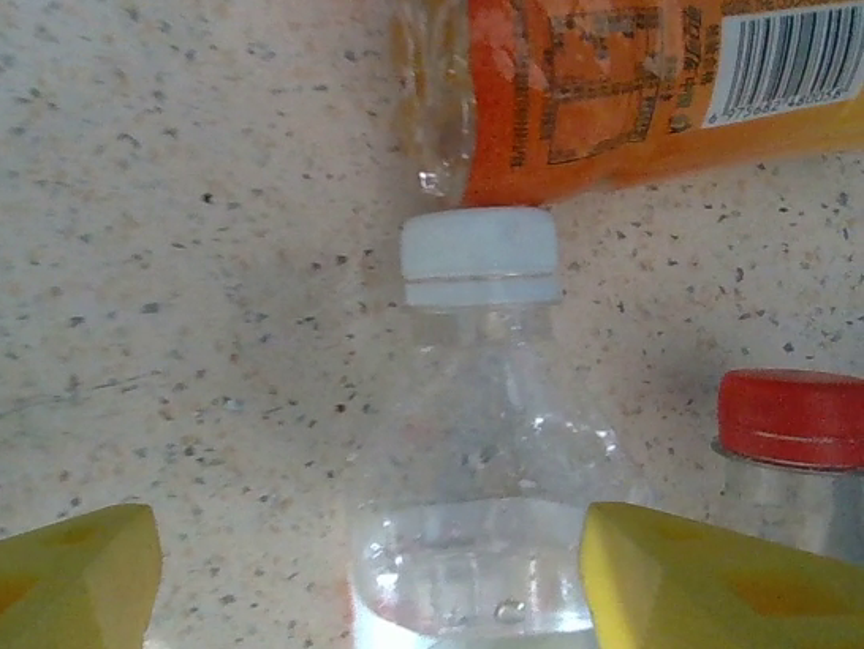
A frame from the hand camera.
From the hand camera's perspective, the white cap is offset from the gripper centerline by 2.8 centimetres up.
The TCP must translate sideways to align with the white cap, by 2.0 centimetres right.
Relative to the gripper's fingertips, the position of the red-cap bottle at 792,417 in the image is higher.
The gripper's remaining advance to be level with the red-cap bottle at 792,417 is 3.8 centimetres.
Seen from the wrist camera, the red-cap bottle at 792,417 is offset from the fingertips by 9.0 centimetres right.
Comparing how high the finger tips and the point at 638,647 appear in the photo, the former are higher.
